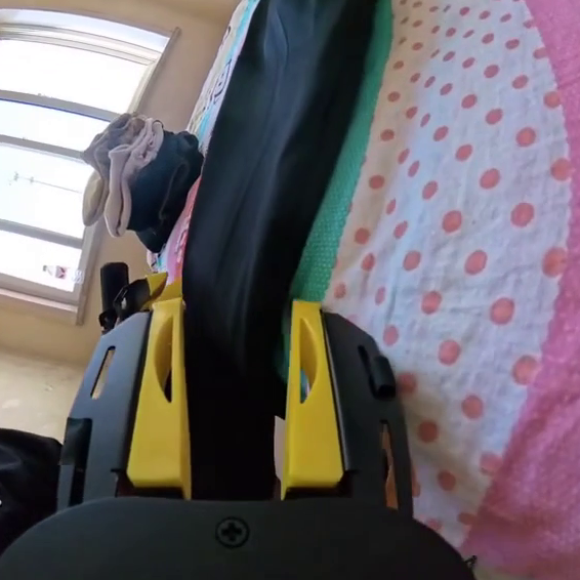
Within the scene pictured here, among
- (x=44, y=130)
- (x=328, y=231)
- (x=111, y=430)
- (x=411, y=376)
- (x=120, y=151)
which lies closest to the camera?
(x=111, y=430)

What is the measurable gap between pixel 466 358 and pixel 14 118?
1925 millimetres

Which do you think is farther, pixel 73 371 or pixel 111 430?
pixel 73 371

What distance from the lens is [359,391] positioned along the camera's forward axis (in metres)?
0.081

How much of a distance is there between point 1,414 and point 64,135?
1379 mm

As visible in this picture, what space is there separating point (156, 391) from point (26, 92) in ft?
6.361

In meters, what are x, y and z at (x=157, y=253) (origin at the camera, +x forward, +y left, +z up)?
(0.665, 0.328, 0.096)

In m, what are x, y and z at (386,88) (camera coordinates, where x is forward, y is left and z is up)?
(0.140, -0.060, 0.113)

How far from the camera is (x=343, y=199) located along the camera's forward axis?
144 millimetres

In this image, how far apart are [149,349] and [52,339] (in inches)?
59.50

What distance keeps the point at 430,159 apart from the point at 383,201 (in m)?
0.028

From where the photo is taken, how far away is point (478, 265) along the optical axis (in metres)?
0.080

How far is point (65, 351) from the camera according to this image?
112.3 centimetres

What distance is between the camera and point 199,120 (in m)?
0.747

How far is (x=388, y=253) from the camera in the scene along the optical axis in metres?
0.112

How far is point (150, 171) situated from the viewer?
513 millimetres

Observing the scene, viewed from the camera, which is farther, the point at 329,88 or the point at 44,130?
the point at 44,130

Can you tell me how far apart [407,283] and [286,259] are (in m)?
0.073

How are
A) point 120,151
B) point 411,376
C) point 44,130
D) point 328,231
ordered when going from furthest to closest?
point 44,130
point 120,151
point 328,231
point 411,376

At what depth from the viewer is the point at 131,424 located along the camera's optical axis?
2.43 inches

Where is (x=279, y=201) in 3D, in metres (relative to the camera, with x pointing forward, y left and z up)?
(0.157, 0.005, 0.049)

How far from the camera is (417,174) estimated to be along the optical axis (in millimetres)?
111

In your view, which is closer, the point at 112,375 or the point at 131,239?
the point at 112,375
